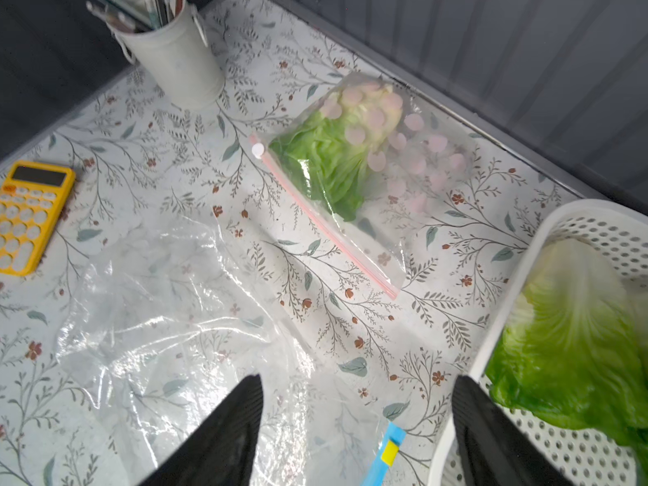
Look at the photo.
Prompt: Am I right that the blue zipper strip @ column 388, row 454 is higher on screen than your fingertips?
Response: no

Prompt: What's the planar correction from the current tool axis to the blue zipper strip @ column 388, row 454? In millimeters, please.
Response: right 20 mm and down 150 mm

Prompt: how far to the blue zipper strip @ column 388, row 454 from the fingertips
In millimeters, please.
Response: 162 mm

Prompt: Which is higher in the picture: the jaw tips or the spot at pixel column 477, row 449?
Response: the jaw tips

